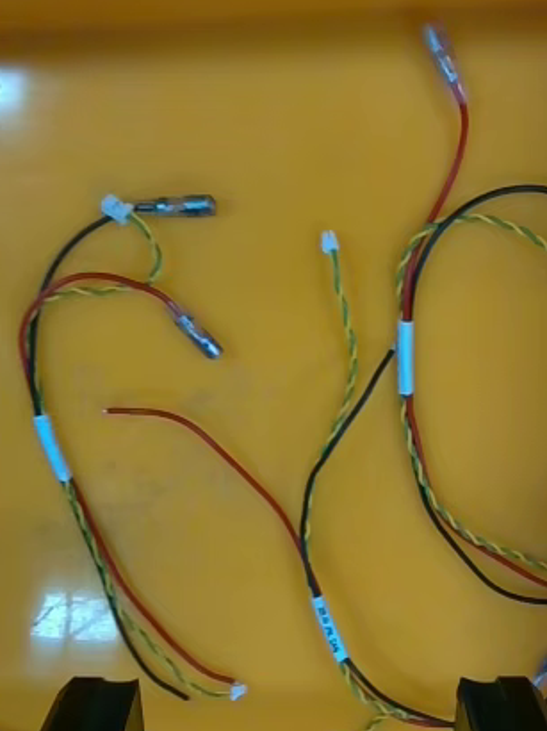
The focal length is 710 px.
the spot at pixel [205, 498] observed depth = 23.5 centimeters
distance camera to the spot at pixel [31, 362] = 22.4 centimeters
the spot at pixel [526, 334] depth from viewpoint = 21.0 centimeters
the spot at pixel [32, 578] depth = 25.1 centimeters
